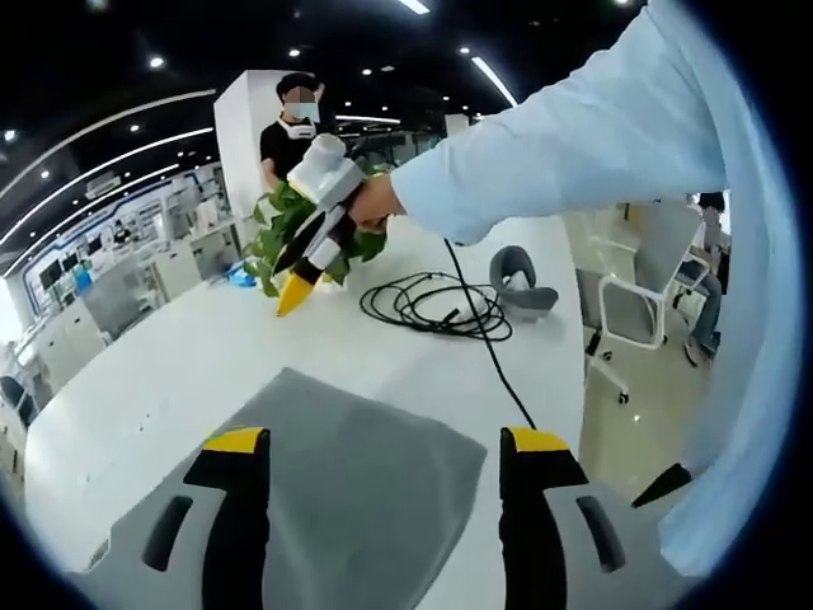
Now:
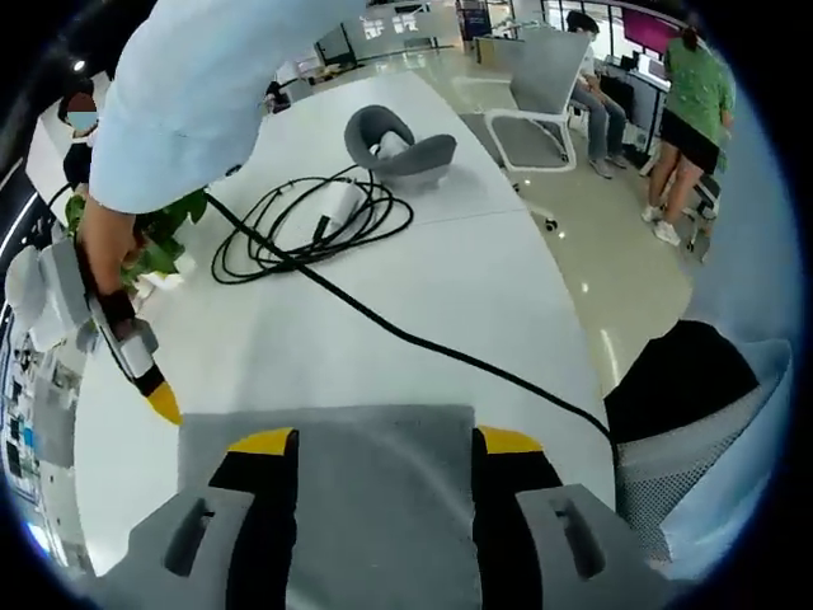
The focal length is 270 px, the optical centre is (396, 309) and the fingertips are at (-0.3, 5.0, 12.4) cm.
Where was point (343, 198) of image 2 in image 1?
[473, 303]
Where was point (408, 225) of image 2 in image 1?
[505, 339]
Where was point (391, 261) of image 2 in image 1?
[487, 356]
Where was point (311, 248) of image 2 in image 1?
[439, 324]
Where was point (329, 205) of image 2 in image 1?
[462, 303]
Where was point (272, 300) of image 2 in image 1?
[399, 343]
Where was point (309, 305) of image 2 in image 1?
[423, 356]
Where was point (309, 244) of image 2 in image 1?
[439, 321]
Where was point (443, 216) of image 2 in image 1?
[529, 343]
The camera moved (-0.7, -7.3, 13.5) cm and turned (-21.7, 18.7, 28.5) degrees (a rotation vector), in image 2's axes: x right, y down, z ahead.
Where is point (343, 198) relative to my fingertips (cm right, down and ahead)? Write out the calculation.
Same point in image 1: (473, 303)
Lens distortion: too large to triangulate
Depth ≈ 30.9 cm
Right of the camera ≈ -6.5 cm
Down from the camera ≈ -13.6 cm
From the fingertips = (right, down, depth) - fingertips = (-6.5, -13.6, 30.9) - (-0.3, 5.0, 12.4) = (-6.2, -18.6, 18.5) cm
Between the fingers? no
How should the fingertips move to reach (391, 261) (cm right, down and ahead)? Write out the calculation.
Same point in image 1: (487, 356)
Lens distortion: small
Corrected for the turn = (487, 356) rotated by (21.7, -18.7, -28.5) degrees = (385, 229)
Shift in y = 229 - 261 = -32 px
Pixels from centre = 229 - 309 = -80 px
Depth = (focal length · move down - pixels from centre · move ahead) / shift = (270 · (-7.3) - (-80) · 13.5) / (-32) = (-1971 - (-1080)) / (-32) = -891 / (-32) = 27.8 cm
Right of the camera = (x - centre x) · depth / focal length = (391 - 396) · 27.8 / 270 = -0.5 cm
Down from the camera = (y - centre y) · depth / focal length = (261 - 309) · 27.8 / 270 = -4.9 cm
From the fingertips = (right, down, depth) - fingertips = (-0.5, -4.9, 27.8) - (-0.3, 5.0, 12.4) = (-0.2, -9.9, 15.4) cm
Between the fingers? no
